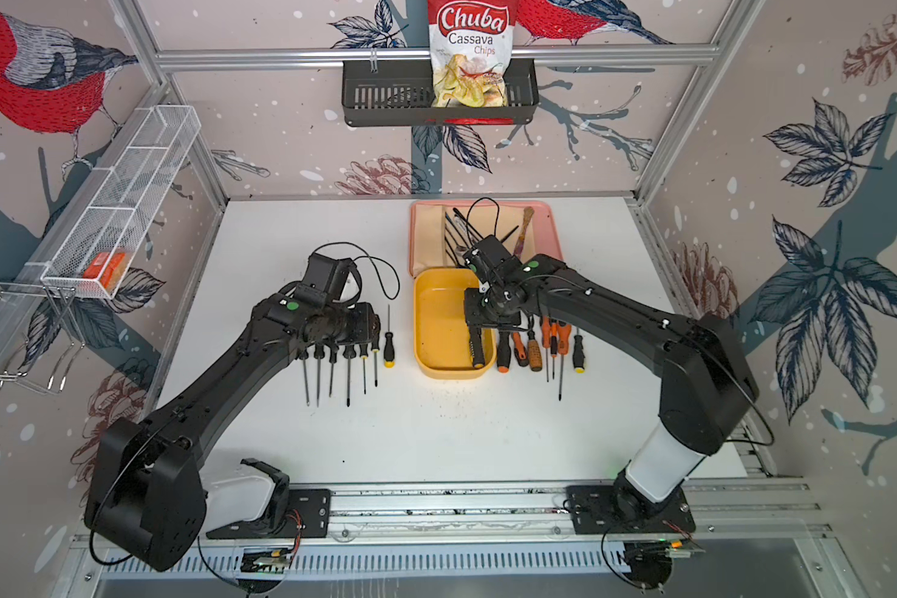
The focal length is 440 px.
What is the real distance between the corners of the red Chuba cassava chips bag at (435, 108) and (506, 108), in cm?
14.3
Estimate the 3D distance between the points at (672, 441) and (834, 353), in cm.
45.1
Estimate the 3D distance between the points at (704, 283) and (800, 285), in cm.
24.9
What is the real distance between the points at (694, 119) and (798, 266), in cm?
42.5
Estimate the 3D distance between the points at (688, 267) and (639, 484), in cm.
64.9
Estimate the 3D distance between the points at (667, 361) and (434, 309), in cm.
58.8
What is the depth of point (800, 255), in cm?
77.7
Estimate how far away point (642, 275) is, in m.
1.066
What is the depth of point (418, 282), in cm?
98.1
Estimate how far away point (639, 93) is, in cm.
107.2
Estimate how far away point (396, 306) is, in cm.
100.5
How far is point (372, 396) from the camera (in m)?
0.886
